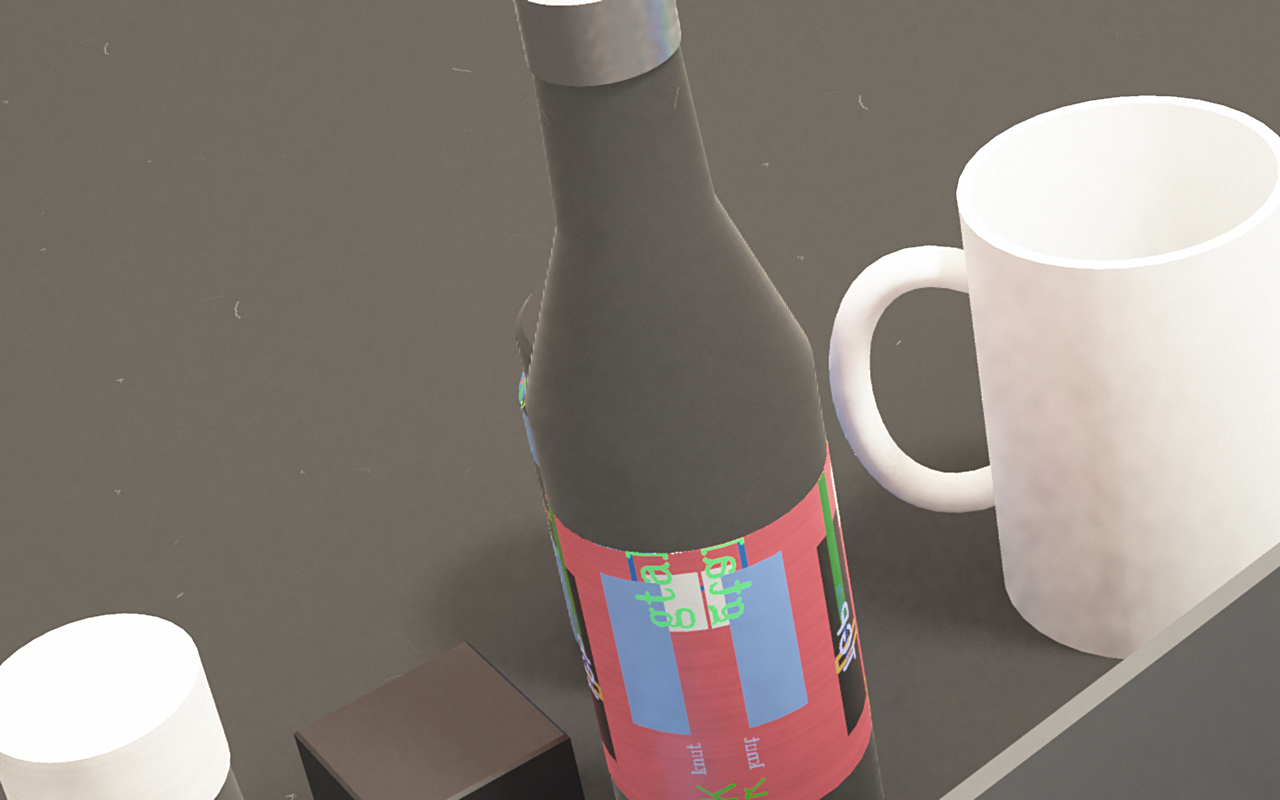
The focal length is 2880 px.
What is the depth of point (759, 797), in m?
0.616
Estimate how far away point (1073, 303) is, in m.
0.649
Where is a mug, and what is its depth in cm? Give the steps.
Position in the image: (1105, 360)
Opposite edges: (1054, 111), (1054, 639)
Size in pixels = 639 - 111 = 528 px
True size: about 13.0 cm
Depth = focal length * true size / size in pixels = 2880 * 13.0 / 528 = 70.9 cm
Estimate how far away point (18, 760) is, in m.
0.373
